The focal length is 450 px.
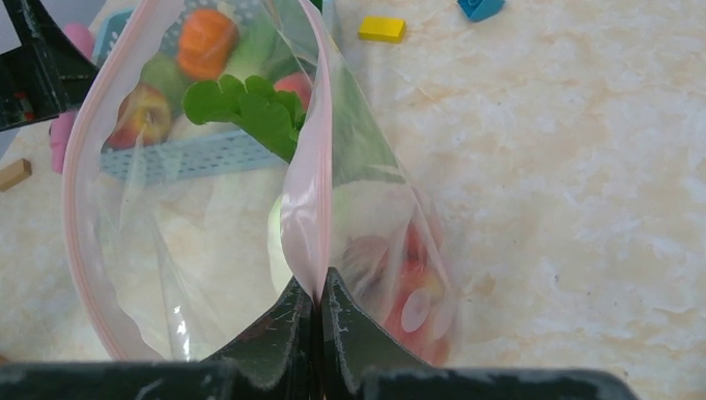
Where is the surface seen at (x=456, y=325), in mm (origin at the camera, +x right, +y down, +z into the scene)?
(87, 107, 381)

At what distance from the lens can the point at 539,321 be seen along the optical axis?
367mm

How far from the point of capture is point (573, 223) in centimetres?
39.2

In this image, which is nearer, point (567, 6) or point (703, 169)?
point (703, 169)

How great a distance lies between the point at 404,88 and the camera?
49.2 cm

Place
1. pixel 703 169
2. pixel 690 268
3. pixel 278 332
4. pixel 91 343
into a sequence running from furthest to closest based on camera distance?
pixel 91 343, pixel 703 169, pixel 690 268, pixel 278 332

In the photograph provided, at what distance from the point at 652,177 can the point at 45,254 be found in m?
0.653

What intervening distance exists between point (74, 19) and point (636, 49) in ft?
2.600

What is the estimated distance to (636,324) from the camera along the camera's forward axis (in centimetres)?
35.0

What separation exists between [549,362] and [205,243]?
34.6 cm

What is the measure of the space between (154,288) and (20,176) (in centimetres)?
29.5

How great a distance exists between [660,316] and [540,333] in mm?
88

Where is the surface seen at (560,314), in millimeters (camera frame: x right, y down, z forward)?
(167, 93, 366)

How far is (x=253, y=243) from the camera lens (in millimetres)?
461

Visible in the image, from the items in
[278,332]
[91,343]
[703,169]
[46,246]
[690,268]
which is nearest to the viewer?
[278,332]

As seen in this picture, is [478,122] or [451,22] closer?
[478,122]

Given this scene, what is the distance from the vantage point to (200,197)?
1.647ft

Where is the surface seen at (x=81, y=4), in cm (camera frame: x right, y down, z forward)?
(-44.8, -32.2, 72.1)

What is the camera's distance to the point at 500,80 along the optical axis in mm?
468

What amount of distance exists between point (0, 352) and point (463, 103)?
0.587 m

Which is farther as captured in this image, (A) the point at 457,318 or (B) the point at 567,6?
(B) the point at 567,6

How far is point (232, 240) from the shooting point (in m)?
0.468

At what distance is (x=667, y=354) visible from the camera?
33.7 centimetres
